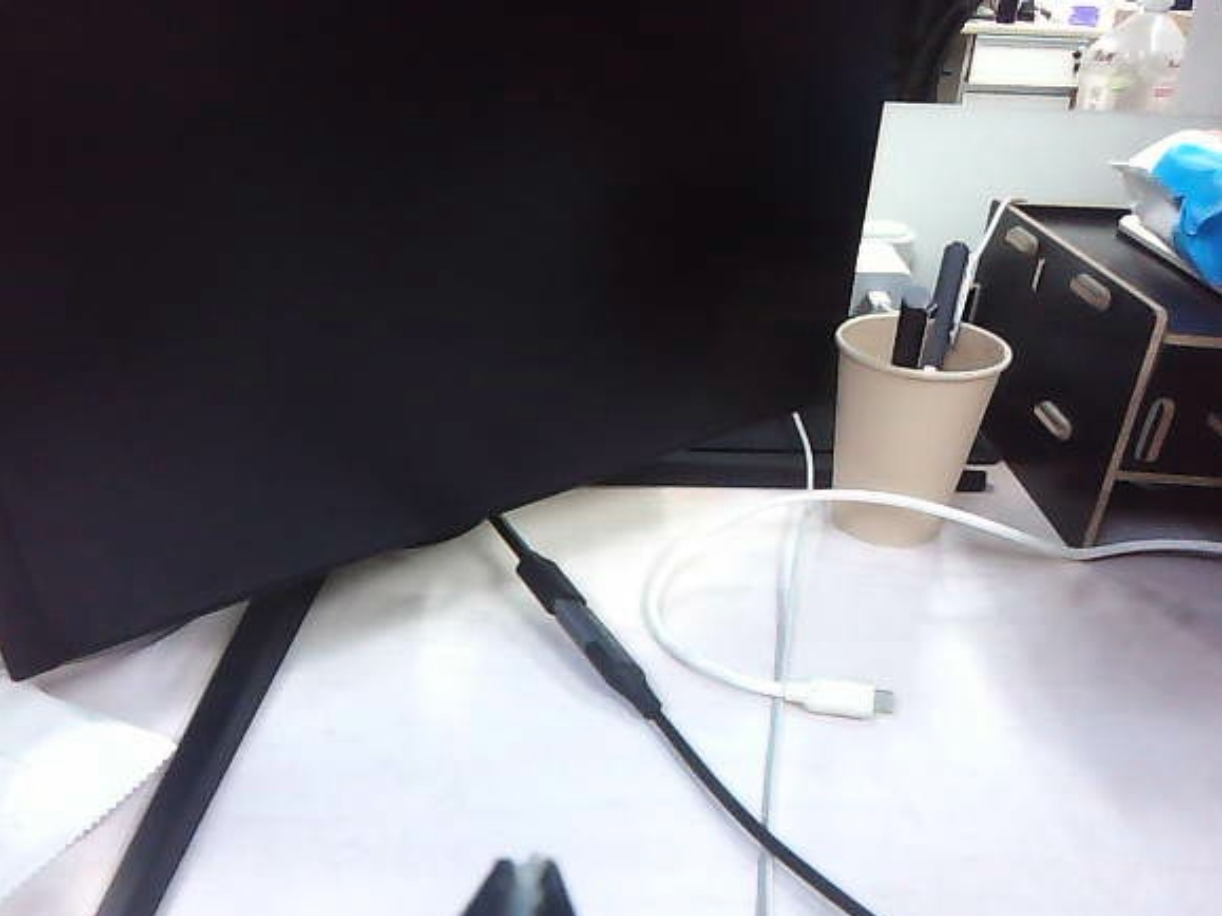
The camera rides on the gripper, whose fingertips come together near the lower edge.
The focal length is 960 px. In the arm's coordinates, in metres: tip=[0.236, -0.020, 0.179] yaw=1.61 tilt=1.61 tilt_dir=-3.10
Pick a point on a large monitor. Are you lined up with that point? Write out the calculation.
Large monitor: at (351, 277)
Spot straight below the gripper: below the picture
Error right in the picture ≈ -0.077 m
Error up in the picture ≈ 0.230 m
Picture right, in the arm's axes = (cos(yaw), sin(yaw)) = (cos(1.61), sin(1.61)) = (-0.039, 0.999)
Picture up, in the arm's axes = (-sin(yaw), cos(yaw)) = (-0.999, -0.039)
Move = error right · picture right + error up · picture up = -0.077 · (-0.039, 0.999) + 0.230 · (-0.999, -0.039) = (-0.227, -0.086) m
New position = tip + move = (0.236, -0.020) + (-0.227, -0.086) = (0.009, -0.106) m
Distance to move = √((-0.227)² + (-0.086)²) = 0.243 m
Lined up (within 0.02 m)? 0.243 ≥ 0.02, so no
